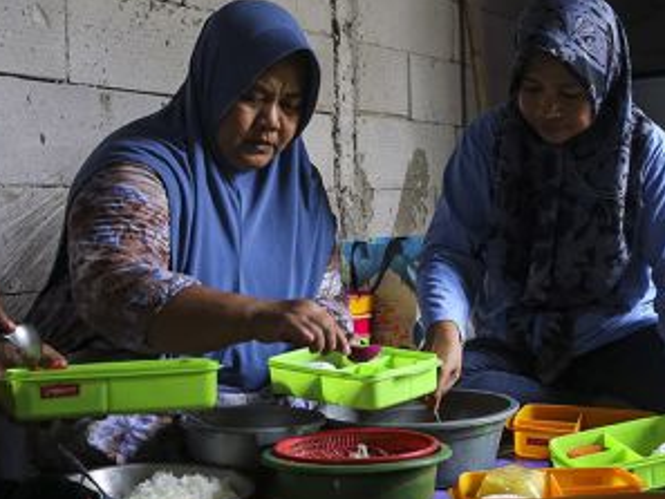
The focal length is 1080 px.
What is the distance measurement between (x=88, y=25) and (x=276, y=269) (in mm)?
963

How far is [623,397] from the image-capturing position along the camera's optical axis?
98.6 inches

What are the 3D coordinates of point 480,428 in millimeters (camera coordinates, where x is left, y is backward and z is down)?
(-252, -1815, 305)

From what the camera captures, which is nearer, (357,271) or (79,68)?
(79,68)

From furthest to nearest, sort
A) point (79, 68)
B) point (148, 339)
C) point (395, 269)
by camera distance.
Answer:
point (395, 269)
point (79, 68)
point (148, 339)

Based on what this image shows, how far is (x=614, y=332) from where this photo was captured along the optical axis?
2.52m

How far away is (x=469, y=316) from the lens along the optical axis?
2.60m

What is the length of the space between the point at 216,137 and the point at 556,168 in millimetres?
821

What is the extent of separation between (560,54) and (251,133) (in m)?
0.70

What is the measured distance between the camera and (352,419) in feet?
6.76

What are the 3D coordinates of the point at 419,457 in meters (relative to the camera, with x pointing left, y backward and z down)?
(-0.13, -1.58, 0.31)

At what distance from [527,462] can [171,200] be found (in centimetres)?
89

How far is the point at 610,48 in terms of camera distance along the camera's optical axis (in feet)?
8.16

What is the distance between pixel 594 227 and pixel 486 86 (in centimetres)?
263

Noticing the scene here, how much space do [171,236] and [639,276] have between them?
1113 millimetres

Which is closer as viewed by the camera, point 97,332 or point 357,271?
point 97,332

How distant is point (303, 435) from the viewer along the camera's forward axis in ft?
5.86

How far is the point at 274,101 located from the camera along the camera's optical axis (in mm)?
2314

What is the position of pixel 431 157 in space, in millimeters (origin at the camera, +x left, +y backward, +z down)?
(-426, -4633, -393)

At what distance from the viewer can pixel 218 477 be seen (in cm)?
183

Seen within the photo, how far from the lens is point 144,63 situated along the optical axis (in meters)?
3.13

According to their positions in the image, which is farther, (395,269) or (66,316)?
(395,269)

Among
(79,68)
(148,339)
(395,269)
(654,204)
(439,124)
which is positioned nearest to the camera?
(148,339)
